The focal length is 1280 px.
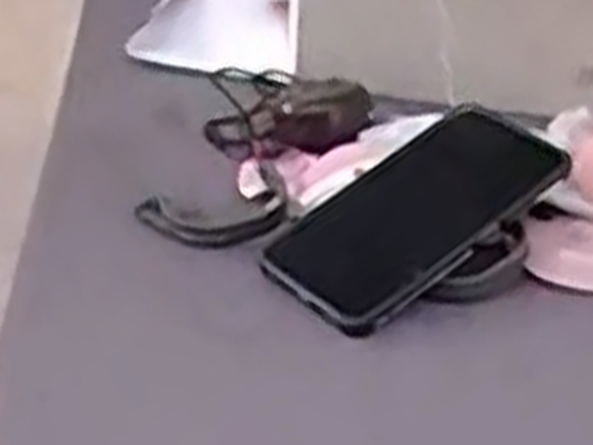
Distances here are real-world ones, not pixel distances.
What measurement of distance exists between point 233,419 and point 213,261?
0.469 feet

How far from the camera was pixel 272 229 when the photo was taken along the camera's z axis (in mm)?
704

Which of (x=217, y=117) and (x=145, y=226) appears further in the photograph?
(x=217, y=117)

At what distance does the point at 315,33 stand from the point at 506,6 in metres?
0.118

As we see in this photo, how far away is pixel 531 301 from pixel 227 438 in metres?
0.201

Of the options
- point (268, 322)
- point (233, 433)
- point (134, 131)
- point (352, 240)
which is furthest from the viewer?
point (134, 131)

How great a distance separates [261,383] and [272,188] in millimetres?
181

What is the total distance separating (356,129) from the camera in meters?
0.760

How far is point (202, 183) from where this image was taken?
2.427ft

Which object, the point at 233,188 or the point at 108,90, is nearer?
the point at 233,188

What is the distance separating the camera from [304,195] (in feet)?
2.407

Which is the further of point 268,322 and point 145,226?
point 145,226

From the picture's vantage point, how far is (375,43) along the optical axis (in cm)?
87.7

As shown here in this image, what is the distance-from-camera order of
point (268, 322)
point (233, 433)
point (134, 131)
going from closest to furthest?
point (233, 433) < point (268, 322) < point (134, 131)

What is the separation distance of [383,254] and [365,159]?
71 mm

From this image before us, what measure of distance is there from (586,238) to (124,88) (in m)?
0.319

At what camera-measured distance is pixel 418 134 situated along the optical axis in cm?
72.6

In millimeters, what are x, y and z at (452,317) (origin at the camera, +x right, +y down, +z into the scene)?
(79, 48, 653)

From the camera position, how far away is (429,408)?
0.595m

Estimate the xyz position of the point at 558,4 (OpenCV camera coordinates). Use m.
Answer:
(0.162, -0.135, 0.821)

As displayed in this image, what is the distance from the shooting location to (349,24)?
840mm

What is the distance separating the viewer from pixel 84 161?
2.334 feet

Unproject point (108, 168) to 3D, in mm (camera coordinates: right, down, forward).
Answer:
(-106, -30, 717)
